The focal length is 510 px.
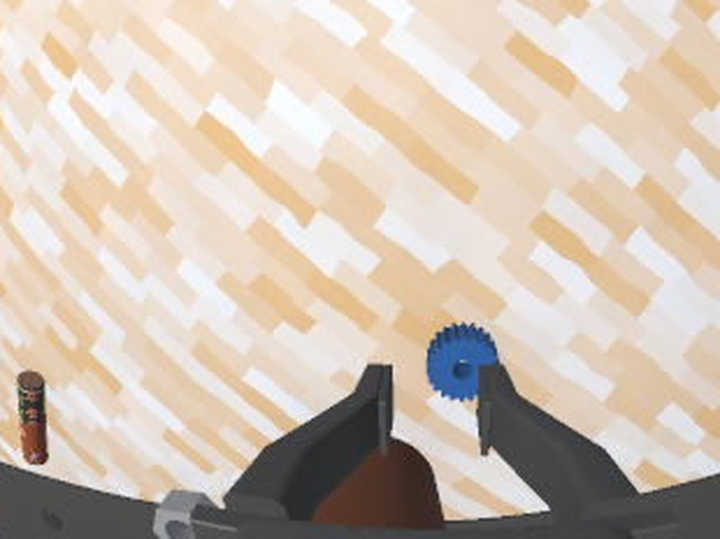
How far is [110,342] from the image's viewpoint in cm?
25.8

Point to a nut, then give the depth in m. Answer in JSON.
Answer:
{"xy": [175, 530], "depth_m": 0.268}

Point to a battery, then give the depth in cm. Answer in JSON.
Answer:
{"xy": [33, 417], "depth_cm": 26.8}

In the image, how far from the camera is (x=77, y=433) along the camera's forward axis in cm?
28.3

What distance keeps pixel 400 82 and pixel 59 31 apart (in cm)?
18.9

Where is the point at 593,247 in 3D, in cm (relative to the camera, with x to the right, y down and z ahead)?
(9.9, -0.7, 20.1)

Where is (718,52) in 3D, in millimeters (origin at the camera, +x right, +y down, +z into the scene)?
(157, -89, 169)

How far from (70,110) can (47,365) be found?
0.503ft

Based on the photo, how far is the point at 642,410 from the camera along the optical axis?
21.6 cm

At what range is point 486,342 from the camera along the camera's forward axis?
0.21 m

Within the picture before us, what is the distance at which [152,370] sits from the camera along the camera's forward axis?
0.26 m

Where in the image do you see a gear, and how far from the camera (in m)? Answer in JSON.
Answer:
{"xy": [456, 351], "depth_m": 0.205}

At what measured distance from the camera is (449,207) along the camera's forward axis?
0.21 meters

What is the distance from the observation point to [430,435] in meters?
0.24

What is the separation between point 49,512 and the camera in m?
0.31
